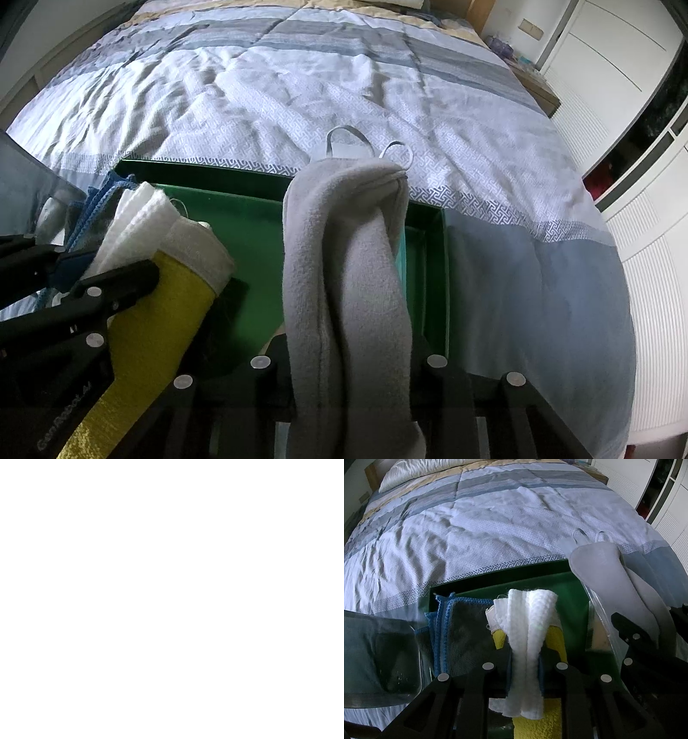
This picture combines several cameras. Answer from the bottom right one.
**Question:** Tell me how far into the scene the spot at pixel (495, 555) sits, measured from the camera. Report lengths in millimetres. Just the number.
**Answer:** 234

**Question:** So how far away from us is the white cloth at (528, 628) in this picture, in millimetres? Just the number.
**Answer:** 106

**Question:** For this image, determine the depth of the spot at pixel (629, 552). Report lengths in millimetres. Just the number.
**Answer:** 238

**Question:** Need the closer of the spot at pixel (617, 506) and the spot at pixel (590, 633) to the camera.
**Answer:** spot at pixel (590, 633)

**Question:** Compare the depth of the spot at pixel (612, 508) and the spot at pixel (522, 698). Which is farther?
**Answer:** spot at pixel (612, 508)

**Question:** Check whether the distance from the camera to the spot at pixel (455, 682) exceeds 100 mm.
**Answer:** Nope.

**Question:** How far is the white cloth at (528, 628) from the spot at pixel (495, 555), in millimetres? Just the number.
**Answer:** 164

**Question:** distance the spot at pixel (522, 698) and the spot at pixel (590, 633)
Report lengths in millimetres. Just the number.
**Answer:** 122

